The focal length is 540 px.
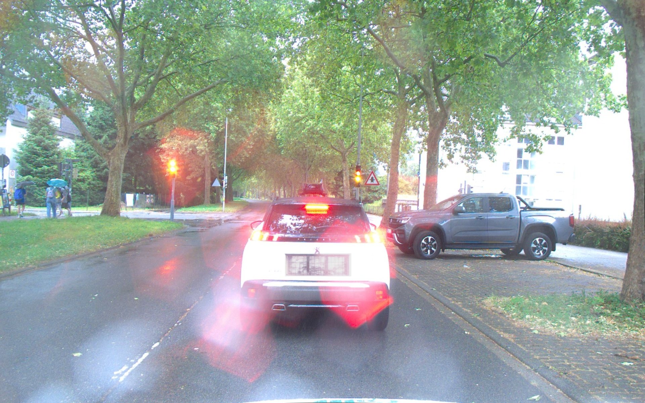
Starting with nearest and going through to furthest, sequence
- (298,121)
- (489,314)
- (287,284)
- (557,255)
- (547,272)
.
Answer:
(287,284)
(489,314)
(547,272)
(557,255)
(298,121)

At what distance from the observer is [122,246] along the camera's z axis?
16374mm

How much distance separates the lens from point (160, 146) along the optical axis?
56894 mm

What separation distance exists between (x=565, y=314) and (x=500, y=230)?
28.2 ft

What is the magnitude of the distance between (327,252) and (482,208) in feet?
34.1

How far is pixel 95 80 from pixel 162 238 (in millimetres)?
14064

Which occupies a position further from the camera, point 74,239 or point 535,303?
point 74,239

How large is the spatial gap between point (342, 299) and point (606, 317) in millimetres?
3644

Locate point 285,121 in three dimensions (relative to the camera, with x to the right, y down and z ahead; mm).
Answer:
(-3910, -6744, 49753)

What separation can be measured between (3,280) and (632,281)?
10.2 meters

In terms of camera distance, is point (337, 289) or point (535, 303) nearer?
point (337, 289)

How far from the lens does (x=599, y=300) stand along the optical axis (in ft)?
23.8

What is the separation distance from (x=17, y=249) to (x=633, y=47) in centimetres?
1300

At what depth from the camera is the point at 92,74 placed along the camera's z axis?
98.6ft

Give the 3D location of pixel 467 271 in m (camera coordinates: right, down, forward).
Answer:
(3.18, 1.59, 12.38)

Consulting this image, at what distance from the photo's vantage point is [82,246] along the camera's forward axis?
1441cm

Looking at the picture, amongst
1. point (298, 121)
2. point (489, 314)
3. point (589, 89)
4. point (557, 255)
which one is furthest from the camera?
point (298, 121)

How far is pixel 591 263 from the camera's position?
14.1 m

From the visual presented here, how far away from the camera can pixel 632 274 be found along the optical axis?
7.51 meters

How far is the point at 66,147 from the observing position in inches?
2292

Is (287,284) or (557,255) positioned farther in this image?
(557,255)

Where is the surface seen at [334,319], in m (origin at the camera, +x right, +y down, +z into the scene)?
(0.07, 1.27, 5.93)

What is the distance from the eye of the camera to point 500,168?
180 ft
